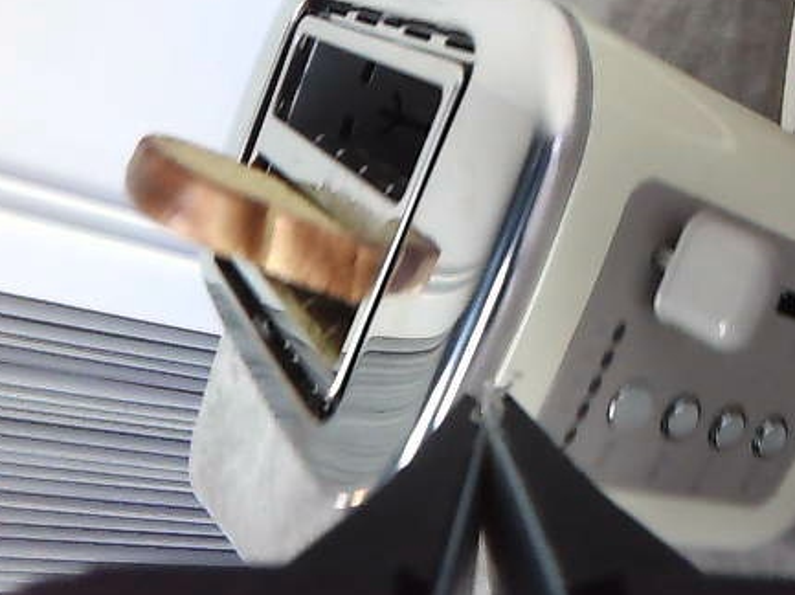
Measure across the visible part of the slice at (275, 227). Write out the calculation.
Actual span: about 8.1 cm
Endpoints: (126, 168), (379, 268)
Span in the image = sqrt((379 - 126)^2 + (268 - 168)^2) = 272 px
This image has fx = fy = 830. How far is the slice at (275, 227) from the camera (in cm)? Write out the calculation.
Depth = focal length * actual span / span in the image = 830 * 8.1 / 272 = 24.7 cm
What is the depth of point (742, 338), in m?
0.19
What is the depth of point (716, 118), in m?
0.23
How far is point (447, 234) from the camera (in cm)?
21.6
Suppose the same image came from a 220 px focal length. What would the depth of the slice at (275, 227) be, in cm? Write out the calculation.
Depth = focal length * actual span / span in the image = 220 * 8.1 / 272 = 6.6 cm
